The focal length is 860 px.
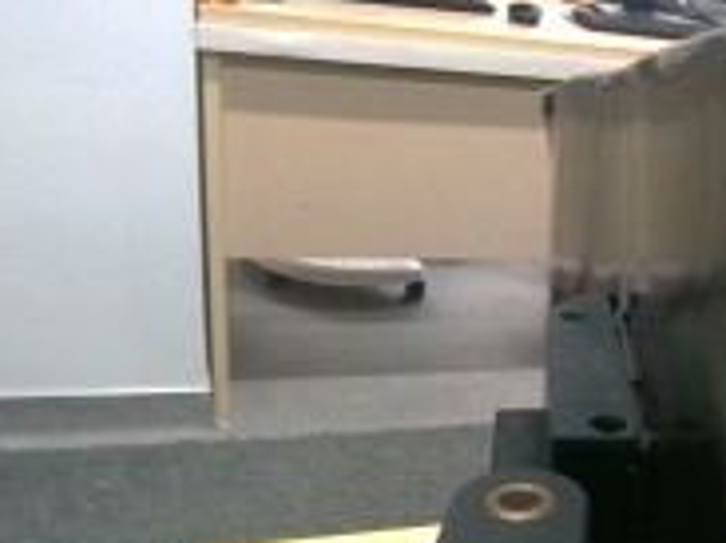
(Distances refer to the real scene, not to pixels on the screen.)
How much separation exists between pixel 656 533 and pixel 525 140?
4.867 ft

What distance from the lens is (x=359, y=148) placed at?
1.496 metres

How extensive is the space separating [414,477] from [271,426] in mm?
296

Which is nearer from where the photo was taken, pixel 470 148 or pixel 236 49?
pixel 236 49

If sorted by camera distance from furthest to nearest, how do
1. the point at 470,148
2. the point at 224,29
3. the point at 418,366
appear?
1. the point at 418,366
2. the point at 470,148
3. the point at 224,29

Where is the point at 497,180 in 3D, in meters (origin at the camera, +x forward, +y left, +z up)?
(1.546, -0.246, 0.164)

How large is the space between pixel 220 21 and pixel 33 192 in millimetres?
391

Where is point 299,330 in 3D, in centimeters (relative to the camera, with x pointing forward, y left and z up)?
(197.2, 12.8, -13.4)

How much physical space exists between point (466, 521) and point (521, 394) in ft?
5.718

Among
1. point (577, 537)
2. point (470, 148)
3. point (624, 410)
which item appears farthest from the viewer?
point (470, 148)

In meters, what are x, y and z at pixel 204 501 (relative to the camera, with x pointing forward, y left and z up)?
(1.452, 0.246, -0.373)

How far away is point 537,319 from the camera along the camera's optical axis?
6.860 ft

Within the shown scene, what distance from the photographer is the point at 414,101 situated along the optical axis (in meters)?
1.469

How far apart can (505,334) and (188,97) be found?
93.4 cm

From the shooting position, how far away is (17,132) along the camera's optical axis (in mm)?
1417

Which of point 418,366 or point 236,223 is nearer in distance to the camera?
point 236,223

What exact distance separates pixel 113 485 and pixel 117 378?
202 millimetres

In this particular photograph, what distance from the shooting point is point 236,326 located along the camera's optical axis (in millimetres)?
1971

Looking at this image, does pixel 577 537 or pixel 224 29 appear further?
pixel 224 29

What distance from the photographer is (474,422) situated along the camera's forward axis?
1671mm

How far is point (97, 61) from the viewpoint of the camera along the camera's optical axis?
1.384 m

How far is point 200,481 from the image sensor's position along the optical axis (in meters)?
1.500

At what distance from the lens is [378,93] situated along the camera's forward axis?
145.6 cm
